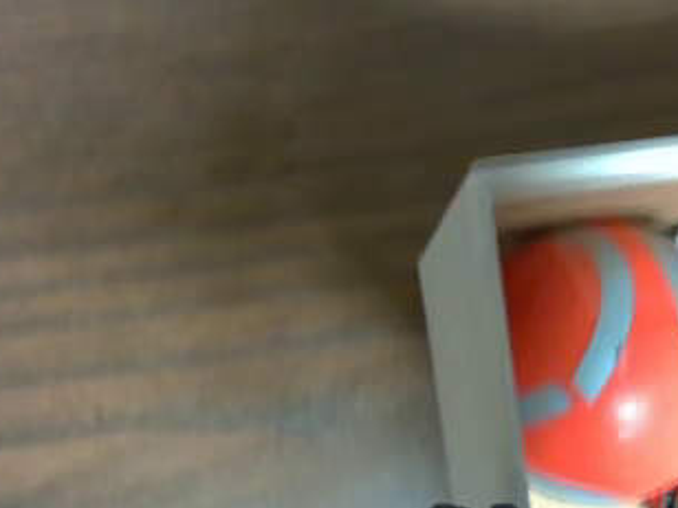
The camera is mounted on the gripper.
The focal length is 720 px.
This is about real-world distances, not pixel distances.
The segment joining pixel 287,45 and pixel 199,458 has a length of 0.12 metres.
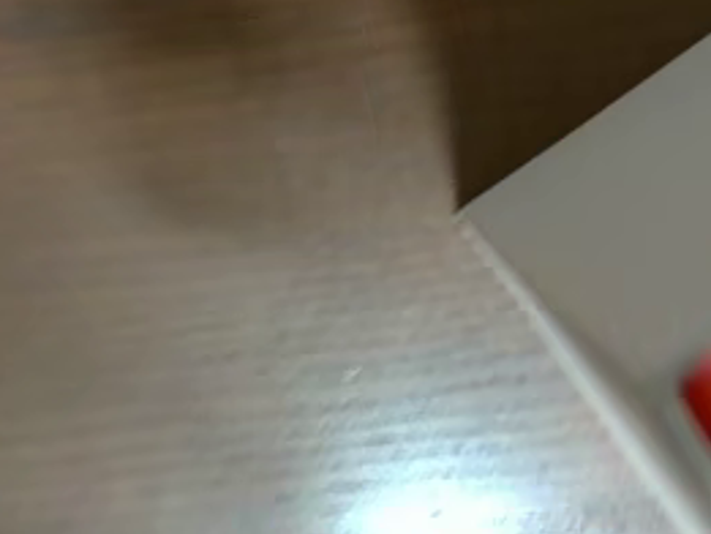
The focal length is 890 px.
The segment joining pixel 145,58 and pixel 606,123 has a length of 0.09 metres.
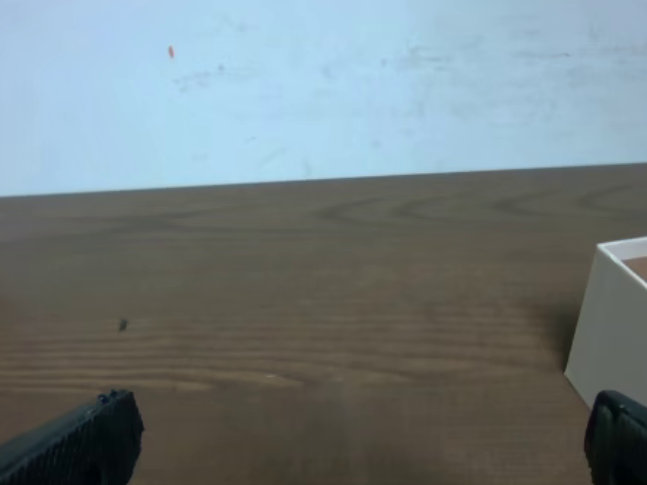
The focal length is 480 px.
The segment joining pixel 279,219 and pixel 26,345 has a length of 0.26 metres.
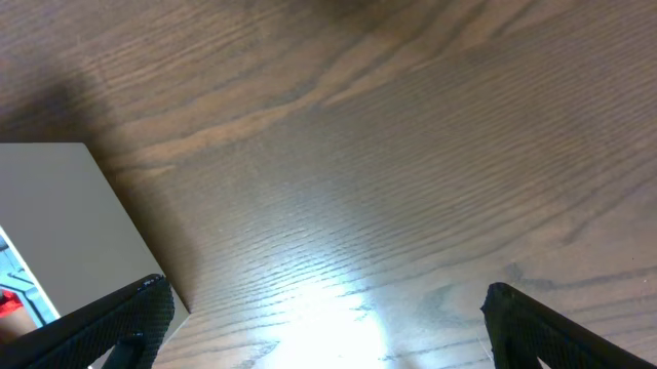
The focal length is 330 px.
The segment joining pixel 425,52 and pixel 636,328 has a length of 0.29 metres.
